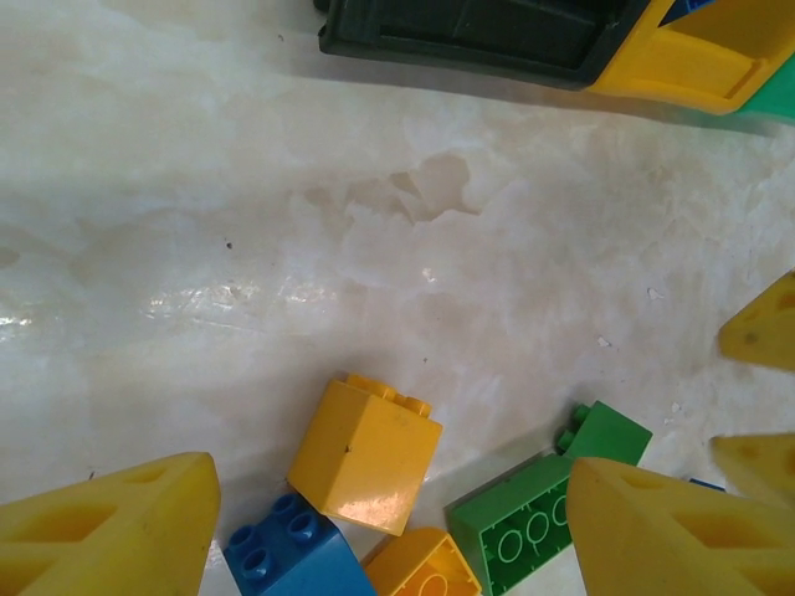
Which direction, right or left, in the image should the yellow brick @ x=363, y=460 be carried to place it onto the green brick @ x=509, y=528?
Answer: right
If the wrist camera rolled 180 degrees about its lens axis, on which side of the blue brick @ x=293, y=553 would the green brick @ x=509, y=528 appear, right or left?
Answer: left
